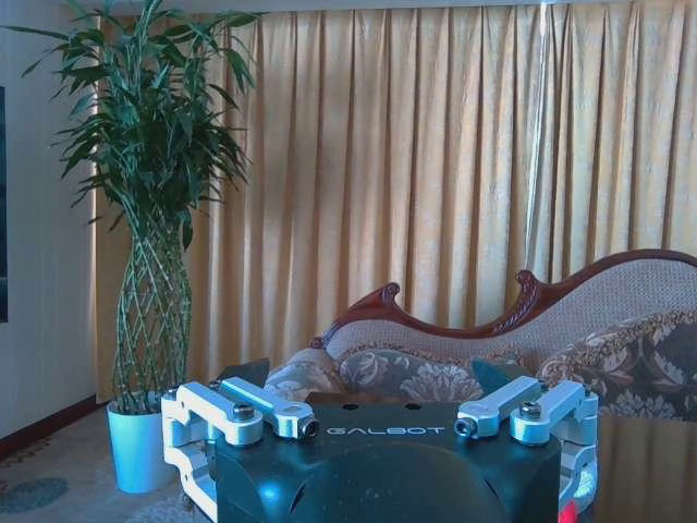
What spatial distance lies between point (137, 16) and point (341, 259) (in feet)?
5.989

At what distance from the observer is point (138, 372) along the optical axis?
1835mm

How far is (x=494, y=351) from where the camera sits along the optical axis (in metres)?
1.697

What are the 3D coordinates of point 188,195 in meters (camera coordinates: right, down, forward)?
(-0.688, -0.307, 1.821)

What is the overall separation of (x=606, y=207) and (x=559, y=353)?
1.123 meters

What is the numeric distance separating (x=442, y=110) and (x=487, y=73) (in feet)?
1.000

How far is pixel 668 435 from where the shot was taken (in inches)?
23.13

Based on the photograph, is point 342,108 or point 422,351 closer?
point 422,351

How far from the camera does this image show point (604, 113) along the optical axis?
227.9cm

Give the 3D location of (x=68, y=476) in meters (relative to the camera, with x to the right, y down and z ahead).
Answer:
(-1.265, 0.934, 1.905)

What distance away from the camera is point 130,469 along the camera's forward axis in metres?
1.783

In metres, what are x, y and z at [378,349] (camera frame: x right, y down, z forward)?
(0.106, 0.311, 1.646)

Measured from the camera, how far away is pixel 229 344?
8.309 ft

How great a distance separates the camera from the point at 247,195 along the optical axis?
8.197ft

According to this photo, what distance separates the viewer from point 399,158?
93.90 inches

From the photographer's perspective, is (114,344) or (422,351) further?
(114,344)

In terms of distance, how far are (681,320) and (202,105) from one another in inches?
81.63

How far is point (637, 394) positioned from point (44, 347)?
8.982ft

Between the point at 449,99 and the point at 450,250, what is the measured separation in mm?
822

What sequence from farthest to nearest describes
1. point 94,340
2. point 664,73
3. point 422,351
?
point 94,340 > point 664,73 > point 422,351

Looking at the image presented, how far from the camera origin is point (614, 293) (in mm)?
1722

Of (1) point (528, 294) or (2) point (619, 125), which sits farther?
(2) point (619, 125)

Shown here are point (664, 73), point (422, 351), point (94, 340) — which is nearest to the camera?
point (422, 351)
